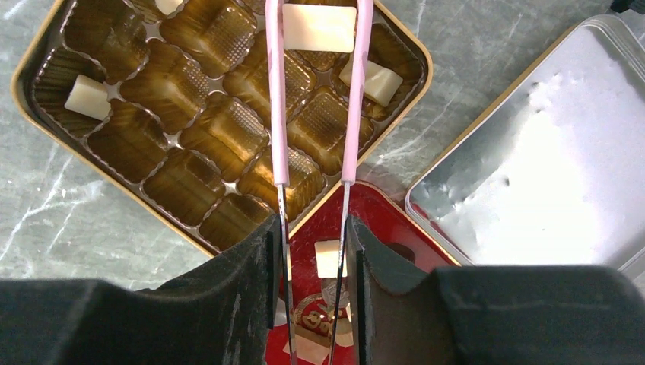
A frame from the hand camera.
<question>If you had to move the gold tin seen at column 178, row 148 by hand to line it up with the gripper, which sideways direction in the image would you move it?</question>
<answer>Right.</answer>
<question>Which side of the jaws is the red tray seen at column 395, row 230 on in the picture, left or right?</question>
<answer>Right.</answer>
<question>Starting at the gold tin seen at column 178, row 148 in the picture, would you move down or up to reach the red tray seen at column 395, row 230?</question>
<answer>Down.</answer>
